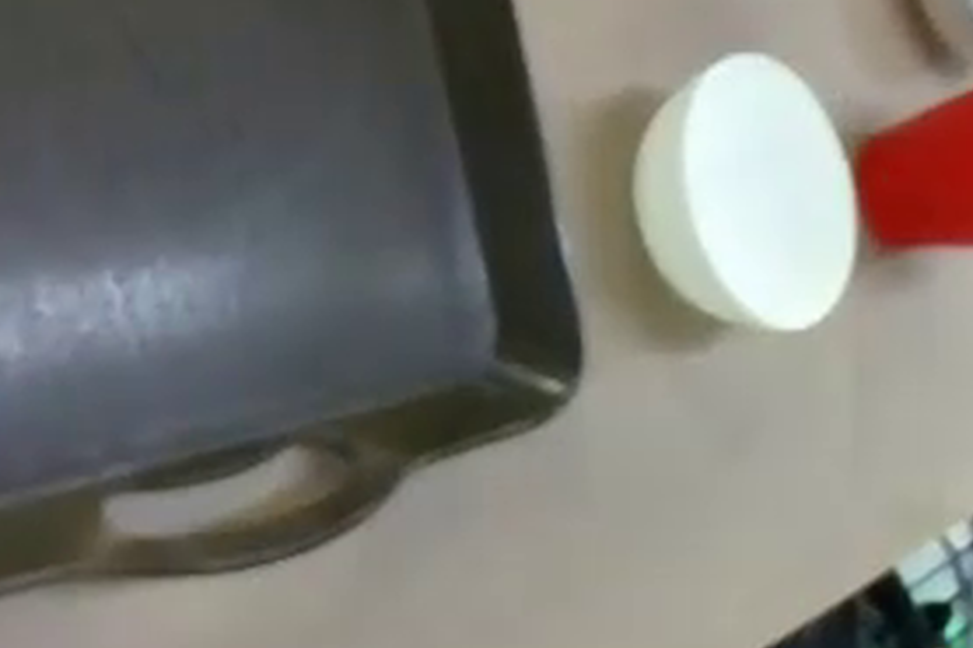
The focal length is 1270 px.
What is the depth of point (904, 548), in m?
0.63
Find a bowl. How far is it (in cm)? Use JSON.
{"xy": [747, 211], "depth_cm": 49.4}
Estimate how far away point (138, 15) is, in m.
0.37
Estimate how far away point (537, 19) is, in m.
0.50
